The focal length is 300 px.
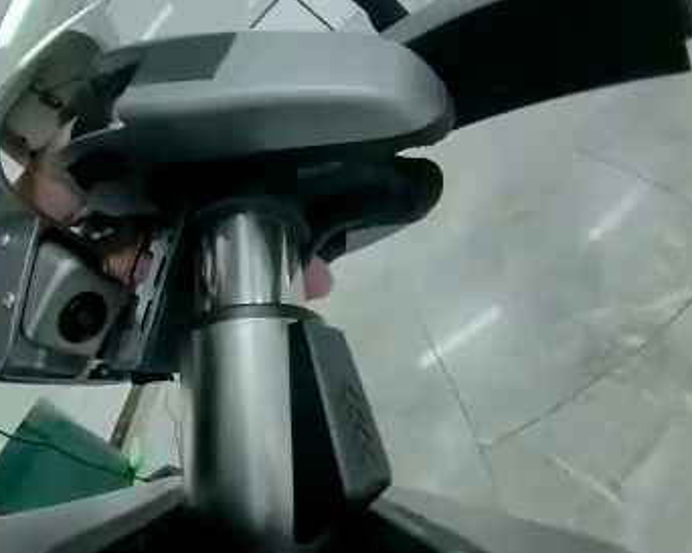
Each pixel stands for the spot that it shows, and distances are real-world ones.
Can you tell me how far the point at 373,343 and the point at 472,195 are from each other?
354 millimetres

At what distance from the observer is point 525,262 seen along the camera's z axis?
1.445 ft

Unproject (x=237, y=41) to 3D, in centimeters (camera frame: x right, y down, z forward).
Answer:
(-2.4, -6.1, 6.7)

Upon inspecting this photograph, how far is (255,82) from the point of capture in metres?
0.067

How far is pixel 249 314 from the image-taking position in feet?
0.246

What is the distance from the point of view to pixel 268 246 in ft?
0.284

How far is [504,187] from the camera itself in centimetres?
56.6

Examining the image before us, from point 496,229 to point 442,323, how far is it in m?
0.187

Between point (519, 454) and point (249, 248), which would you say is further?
point (519, 454)

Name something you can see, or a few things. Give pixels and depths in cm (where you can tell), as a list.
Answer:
- black latch collar [336, 412]
- chrome wand tube [237, 396]: 5.8 cm

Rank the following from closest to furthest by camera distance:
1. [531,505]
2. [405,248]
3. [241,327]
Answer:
[241,327]
[531,505]
[405,248]

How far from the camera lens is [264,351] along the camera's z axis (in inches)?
2.47

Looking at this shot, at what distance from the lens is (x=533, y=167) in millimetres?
541

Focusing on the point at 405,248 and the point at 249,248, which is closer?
the point at 249,248

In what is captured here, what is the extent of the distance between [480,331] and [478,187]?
0.330 metres

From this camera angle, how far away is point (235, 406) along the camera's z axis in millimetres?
57

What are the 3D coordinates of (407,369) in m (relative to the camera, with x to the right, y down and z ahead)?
(0.098, 0.141, 0.465)

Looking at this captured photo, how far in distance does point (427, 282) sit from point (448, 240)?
0.097 metres
